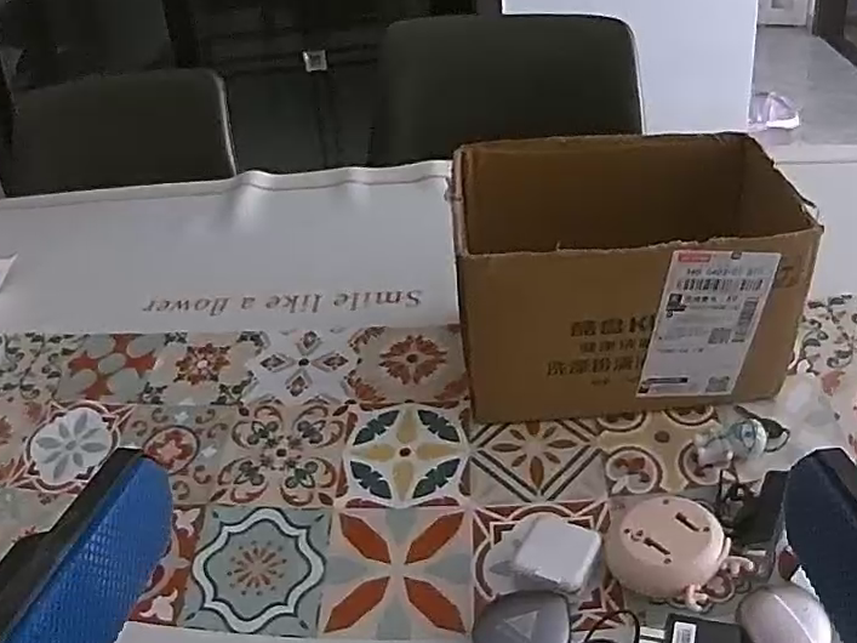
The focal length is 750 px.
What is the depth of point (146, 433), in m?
0.514
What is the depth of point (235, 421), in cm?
52.6
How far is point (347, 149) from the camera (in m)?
1.838
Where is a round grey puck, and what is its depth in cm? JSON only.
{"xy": [523, 630], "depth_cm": 35.1}
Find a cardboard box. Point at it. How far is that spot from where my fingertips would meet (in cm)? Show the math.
Where the fingertips would meet: at (476, 437), depth ≈ 13.1 cm
Cardboard box: at (630, 274), depth ≈ 44.4 cm
Ahead = object depth − fingertip depth = 44.4 − 13.1 = 31.3 cm
Right of the fingertips ≈ 9.2 cm
Down from the fingertips ≈ -1.6 cm
Straight-line distance = √(ahead² + right² + down²) = √(31.3² + 9.2² + (-1.6)²) = 32.7 cm
